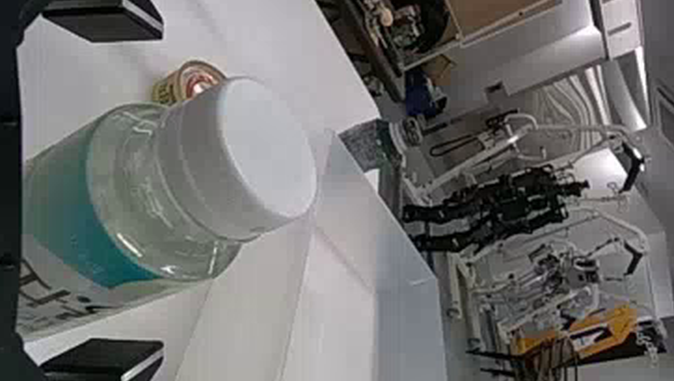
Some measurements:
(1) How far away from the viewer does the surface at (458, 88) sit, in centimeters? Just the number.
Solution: 521.9
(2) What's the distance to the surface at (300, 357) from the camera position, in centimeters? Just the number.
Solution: 36.7
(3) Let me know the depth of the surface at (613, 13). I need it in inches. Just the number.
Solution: 139.5
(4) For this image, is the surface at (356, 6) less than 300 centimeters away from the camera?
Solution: yep
